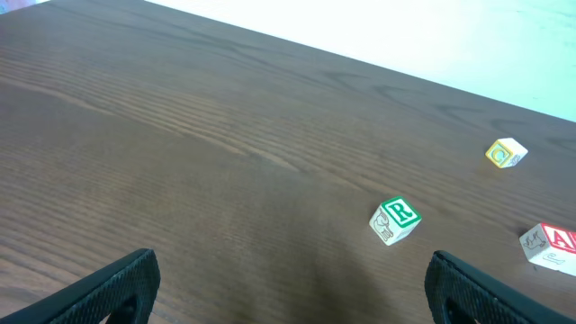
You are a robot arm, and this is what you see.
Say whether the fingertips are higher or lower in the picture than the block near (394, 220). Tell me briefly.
In the picture, the fingertips appear lower than the block near (394, 220).
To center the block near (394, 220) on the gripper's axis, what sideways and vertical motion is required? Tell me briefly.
You'd move 3.7 inches right and 3.6 inches down.
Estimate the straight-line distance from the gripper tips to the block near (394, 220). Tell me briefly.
I'd put it at 7.6 inches.
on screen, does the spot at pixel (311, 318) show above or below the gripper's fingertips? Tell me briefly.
In the picture, the spot at pixel (311, 318) is below the gripper's fingertips.
